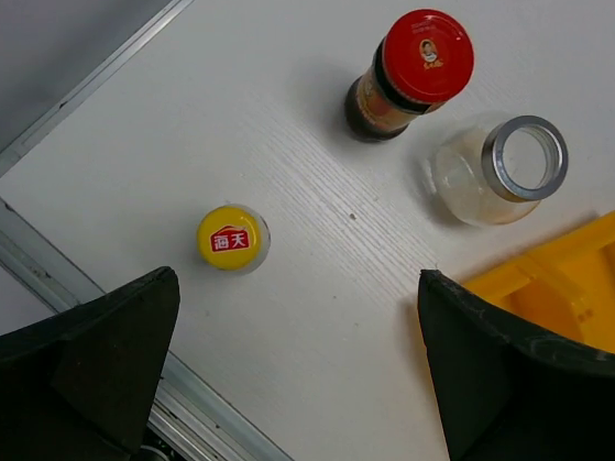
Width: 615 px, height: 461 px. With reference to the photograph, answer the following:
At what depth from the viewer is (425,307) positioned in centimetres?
13.9

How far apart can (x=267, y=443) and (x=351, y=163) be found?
0.910ft

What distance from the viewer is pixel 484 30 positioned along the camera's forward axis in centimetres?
44.5

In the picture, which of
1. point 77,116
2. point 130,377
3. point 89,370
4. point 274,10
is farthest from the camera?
point 274,10

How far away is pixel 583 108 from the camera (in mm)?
460

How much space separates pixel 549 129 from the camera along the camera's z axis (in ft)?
1.11

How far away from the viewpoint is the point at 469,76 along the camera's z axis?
11.71 inches

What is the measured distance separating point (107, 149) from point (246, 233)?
0.24 meters

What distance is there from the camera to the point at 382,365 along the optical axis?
41.9 centimetres

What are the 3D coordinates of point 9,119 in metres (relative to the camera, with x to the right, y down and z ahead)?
(-0.269, -0.101, 0.389)

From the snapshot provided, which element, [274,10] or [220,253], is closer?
[220,253]

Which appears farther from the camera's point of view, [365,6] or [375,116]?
[365,6]

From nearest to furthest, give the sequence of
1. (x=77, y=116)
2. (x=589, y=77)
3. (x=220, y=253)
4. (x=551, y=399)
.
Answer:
(x=551, y=399), (x=220, y=253), (x=77, y=116), (x=589, y=77)

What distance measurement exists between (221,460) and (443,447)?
21.7cm

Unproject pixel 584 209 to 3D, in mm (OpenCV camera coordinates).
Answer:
(298, -22, 456)

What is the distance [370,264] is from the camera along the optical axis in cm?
42.0

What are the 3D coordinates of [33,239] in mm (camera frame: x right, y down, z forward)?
(-245, 8, 386)

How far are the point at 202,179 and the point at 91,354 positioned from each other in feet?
1.05

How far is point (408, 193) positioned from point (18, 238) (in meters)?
0.37

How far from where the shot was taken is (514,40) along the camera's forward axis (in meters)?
0.45

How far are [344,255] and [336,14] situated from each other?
0.24m

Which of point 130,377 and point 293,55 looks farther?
point 293,55

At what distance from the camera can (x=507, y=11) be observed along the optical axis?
17.71 inches
